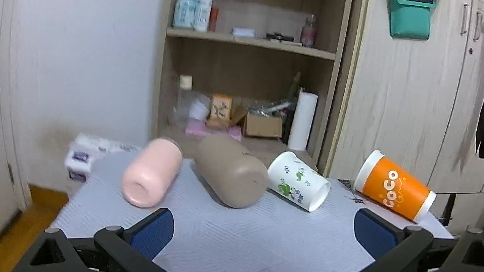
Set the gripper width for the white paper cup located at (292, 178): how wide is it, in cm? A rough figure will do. 6
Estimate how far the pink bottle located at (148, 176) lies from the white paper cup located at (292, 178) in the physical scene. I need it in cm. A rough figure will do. 20
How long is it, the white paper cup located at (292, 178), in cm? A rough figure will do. 10
